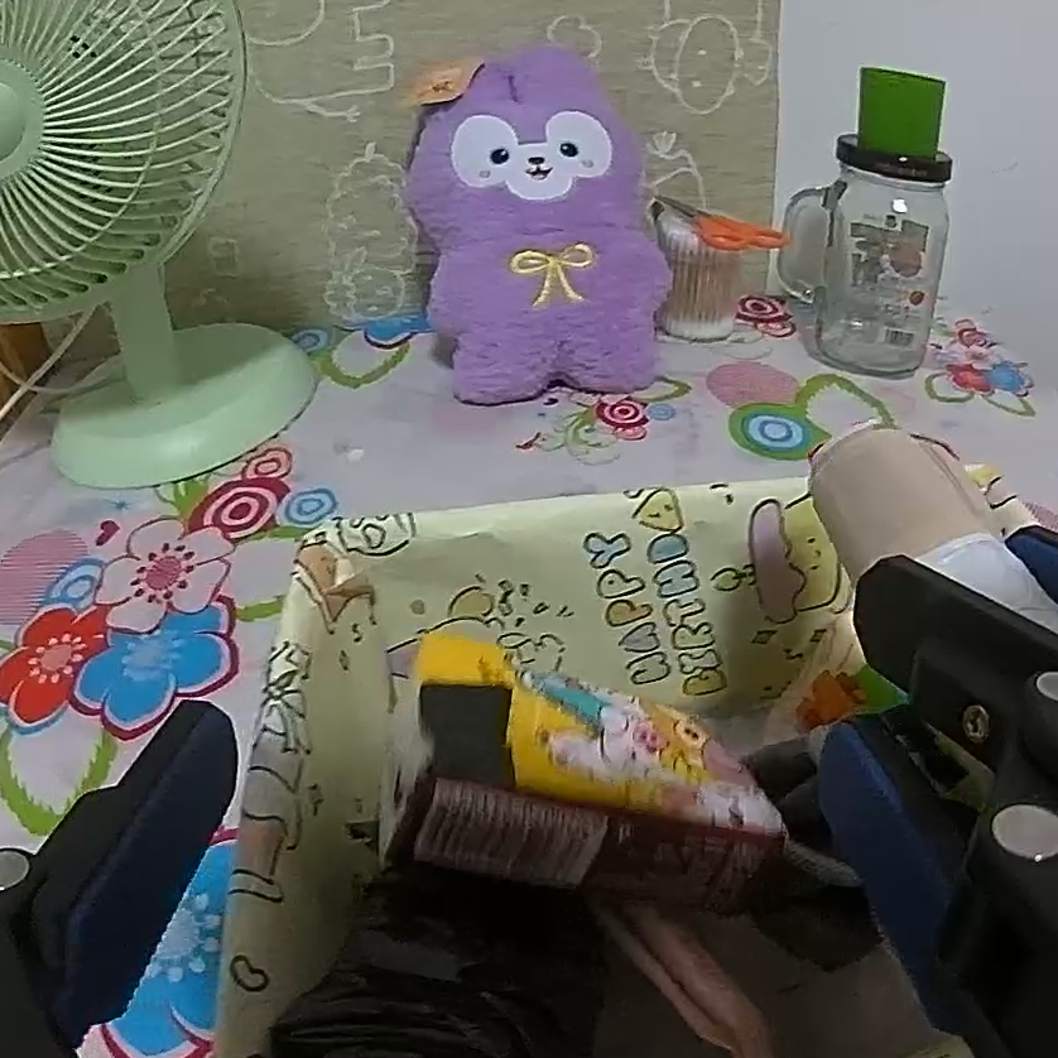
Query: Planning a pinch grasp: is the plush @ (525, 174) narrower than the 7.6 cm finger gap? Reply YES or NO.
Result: NO
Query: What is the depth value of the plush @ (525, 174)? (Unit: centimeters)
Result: about 40.3 cm
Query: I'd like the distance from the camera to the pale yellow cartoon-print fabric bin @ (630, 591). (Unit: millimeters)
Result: about 204 mm
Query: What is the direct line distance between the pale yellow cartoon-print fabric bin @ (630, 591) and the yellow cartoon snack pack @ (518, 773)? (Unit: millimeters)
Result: about 89 mm
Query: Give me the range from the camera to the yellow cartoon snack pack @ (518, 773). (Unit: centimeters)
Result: about 12.2 cm
